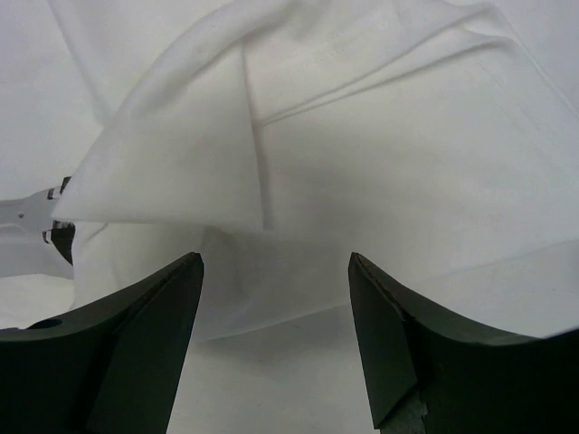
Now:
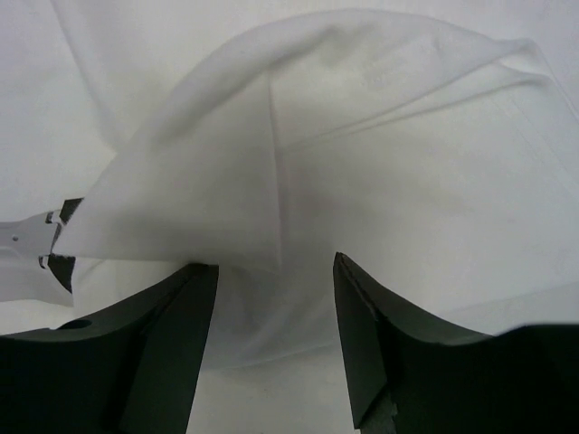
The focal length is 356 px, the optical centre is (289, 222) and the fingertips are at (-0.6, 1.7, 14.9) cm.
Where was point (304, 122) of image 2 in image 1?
[279, 93]
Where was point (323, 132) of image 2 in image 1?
[298, 102]
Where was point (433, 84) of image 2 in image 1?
[399, 50]
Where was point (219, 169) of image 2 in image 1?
[200, 139]
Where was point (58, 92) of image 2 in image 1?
[54, 77]
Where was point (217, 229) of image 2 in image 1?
[201, 196]
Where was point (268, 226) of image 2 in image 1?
[250, 193]
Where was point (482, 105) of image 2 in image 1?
[449, 69]
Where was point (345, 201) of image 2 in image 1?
[323, 167]
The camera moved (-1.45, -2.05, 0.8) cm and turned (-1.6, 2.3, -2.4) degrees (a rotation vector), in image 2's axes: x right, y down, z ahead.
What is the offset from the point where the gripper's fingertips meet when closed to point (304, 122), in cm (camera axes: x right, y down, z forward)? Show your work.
Same point in image 1: (279, 93)
Lens distortion: small
With the camera's turn undone = (279, 93) rotated by (1.6, -2.3, 2.4) degrees = (270, 81)
Parallax in y = 81 - 122 = -41 px
Pixels from centre = 81 - 222 = -141 px
Depth = (focal length * move down - pixels from centre * move ahead) / parallax = (356 * (-2.05) - (-141) * 0.8) / (-41) = (-729.8 - (-112.8)) / (-41) = -617 / (-41) = 15.0 cm
Right of the camera = (x - centre x) * depth / focal length = (304 - 289) * 15.0 / 356 = 0.6 cm
Down from the camera = (y - centre y) * depth / focal length = (122 - 222) * 15.0 / 356 = -4.2 cm
From the fingertips = (right, down, depth) - fingertips = (0.6, -4.2, 15.0) - (-0.6, 1.7, 14.9) = (1.2, -5.9, 0.1) cm
If I closed now, would that point be between the fingertips? no
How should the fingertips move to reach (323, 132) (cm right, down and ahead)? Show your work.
Same point in image 1: (298, 102)
Lens distortion: small
With the camera's turn undone = (298, 102) rotated by (1.6, -2.3, 2.4) degrees = (289, 91)
Parallax in y = 91 - 132 = -41 px
Pixels from centre = 91 - 222 = -131 px
Depth = (focal length * move down - pixels from centre * move ahead) / parallax = (356 * (-2.05) - (-131) * 0.8) / (-41) = (-729.8 - (-104.8)) / (-41) = -625 / (-41) = 15.2 cm
Right of the camera = (x - centre x) * depth / focal length = (323 - 289) * 15.2 / 356 = 1.5 cm
Down from the camera = (y - centre y) * depth / focal length = (132 - 222) * 15.2 / 356 = -3.8 cm
From the fingertips = (right, down, depth) - fingertips = (1.5, -3.8, 15.2) - (-0.6, 1.7, 14.9) = (2.1, -5.5, 0.3) cm
If I closed now, would that point be between the fingertips? no
